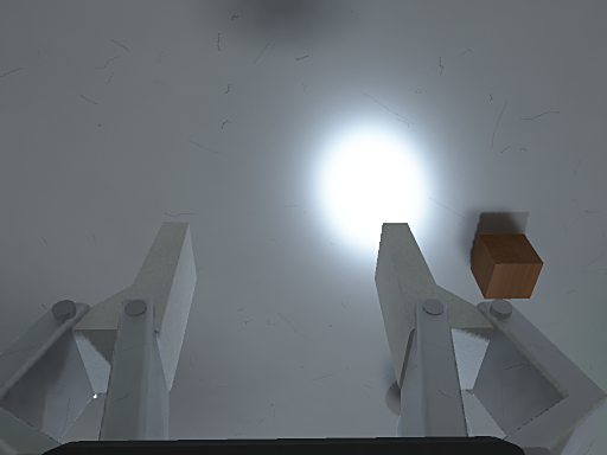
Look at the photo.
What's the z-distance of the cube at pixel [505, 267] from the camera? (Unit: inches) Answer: 11.2 inches.
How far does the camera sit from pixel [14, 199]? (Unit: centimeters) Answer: 27.7 centimeters.
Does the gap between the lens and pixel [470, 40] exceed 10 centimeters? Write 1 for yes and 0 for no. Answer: 1
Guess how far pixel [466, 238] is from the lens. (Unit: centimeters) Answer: 30.6 centimeters.
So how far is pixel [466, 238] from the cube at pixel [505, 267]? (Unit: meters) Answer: 0.031 meters.
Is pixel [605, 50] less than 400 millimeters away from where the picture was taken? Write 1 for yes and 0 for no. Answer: 1
